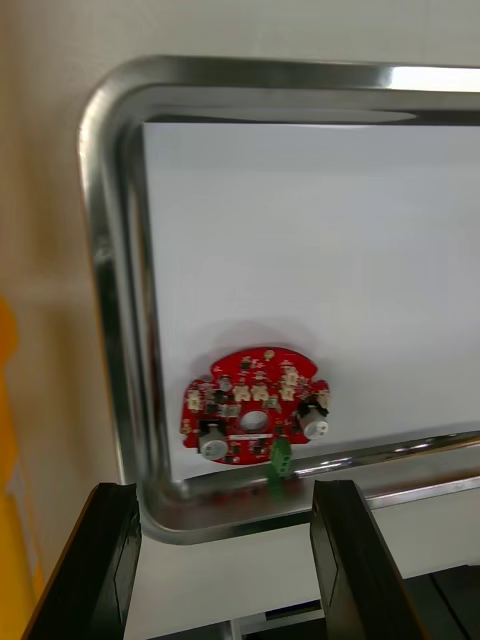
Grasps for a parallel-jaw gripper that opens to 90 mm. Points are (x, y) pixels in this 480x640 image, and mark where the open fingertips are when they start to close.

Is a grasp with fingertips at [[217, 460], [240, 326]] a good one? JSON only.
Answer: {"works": true}

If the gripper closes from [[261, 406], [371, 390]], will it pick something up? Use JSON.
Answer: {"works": false, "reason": "finger_hits_object"}

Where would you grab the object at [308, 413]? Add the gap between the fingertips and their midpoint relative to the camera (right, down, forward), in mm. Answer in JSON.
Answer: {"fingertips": [[305, 449], [331, 342]], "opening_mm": 75, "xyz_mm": [56, 56, 249]}

